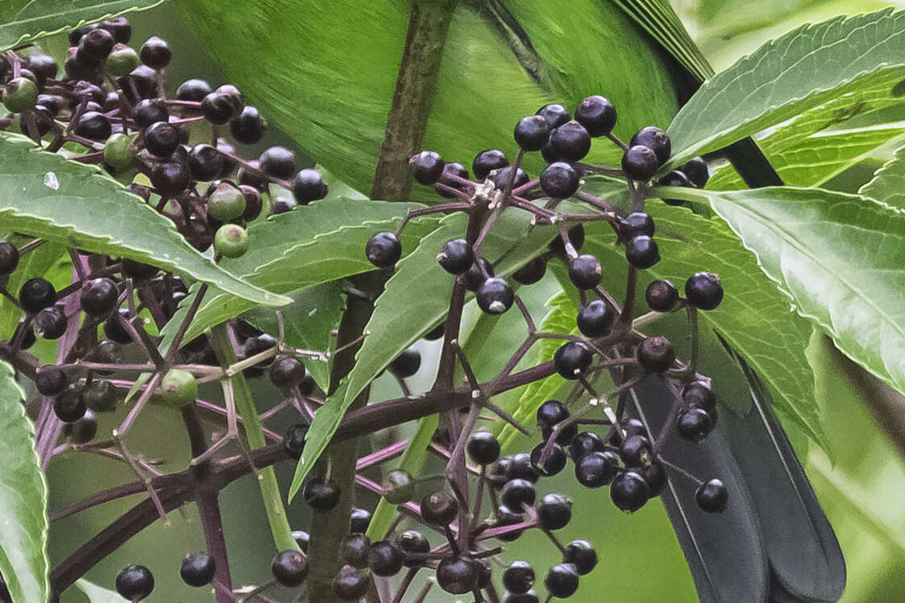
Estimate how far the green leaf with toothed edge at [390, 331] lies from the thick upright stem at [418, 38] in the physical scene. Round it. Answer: 2 in.
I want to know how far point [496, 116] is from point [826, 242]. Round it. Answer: 6 in.
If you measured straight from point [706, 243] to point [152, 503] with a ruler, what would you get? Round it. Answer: 3 in.
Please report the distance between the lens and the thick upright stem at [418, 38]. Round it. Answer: 15 in.
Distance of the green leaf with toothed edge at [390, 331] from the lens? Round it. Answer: 14 in.
